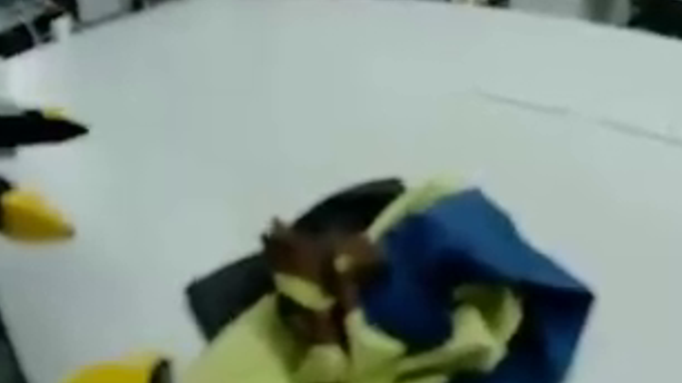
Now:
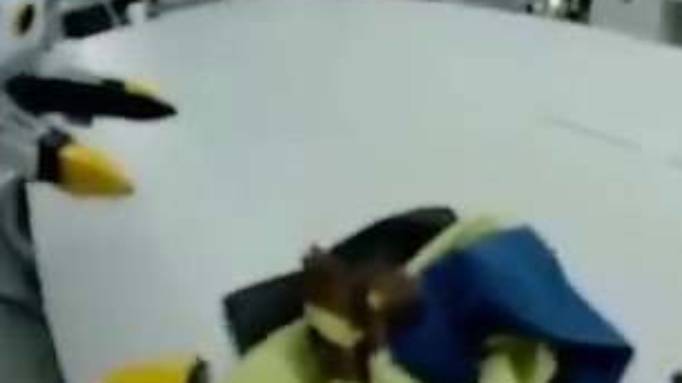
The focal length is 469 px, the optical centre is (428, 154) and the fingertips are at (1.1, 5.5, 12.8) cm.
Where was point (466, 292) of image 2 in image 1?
[428, 250]
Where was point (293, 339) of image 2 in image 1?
[263, 316]
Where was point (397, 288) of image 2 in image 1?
[363, 250]
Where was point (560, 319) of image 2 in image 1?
[521, 269]
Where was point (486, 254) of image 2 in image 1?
[442, 216]
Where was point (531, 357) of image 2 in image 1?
[498, 306]
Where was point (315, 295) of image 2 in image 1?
[282, 265]
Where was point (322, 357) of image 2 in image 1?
[295, 329]
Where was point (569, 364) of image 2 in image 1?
[534, 310]
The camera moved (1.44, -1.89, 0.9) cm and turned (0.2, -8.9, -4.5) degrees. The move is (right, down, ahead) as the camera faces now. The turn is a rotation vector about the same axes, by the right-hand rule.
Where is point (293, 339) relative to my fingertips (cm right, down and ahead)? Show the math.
Match in image 1: (263, 316)
Lens distortion: too large to triangulate
Depth by eye: about 24.0 cm
Right of the camera: about -7.6 cm
Down from the camera: about 10.3 cm
Offset = (right, down, depth) - fingertips = (-7.6, 10.3, 24.0) - (1.1, 5.5, 12.8) = (-8.7, 4.8, 11.2) cm
Between the fingers? no
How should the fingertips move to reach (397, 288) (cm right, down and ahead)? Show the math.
Match in image 1: (363, 250)
Lens distortion: small
Without the rotation = (363, 250) rotated by (-0.2, 8.9, 4.5) degrees = (429, 248)
Parallax in y = 248 - 288 = -40 px
Pixels from centre = 248 - 154 = 94 px
Depth = (focal length * move down - pixels from centre * move ahead) / parallax = (469 * (-1.89) - 94 * 0.9) / (-40) = (-886.41 - 84.6) / (-40) = -971.01 / (-40) = 24.3 cm
Right of the camera: about -1.6 cm
Down from the camera: about 7.1 cm
Offset = (right, down, depth) - fingertips = (-1.6, 7.1, 24.3) - (1.1, 5.5, 12.8) = (-2.7, 1.6, 11.5) cm
Between the fingers? no
